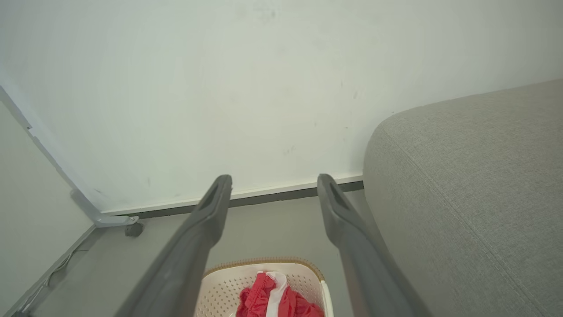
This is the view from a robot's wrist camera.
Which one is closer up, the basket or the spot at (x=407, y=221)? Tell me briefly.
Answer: The spot at (x=407, y=221) sits closer.
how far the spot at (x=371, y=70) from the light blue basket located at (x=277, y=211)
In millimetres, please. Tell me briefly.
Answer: I can't tell, because I don't see any light blue basket.
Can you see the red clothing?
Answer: yes
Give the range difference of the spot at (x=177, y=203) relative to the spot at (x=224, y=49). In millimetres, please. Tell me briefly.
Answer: 301 millimeters more distance.
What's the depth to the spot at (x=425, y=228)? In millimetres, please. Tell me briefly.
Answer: Estimated at 296 millimeters.
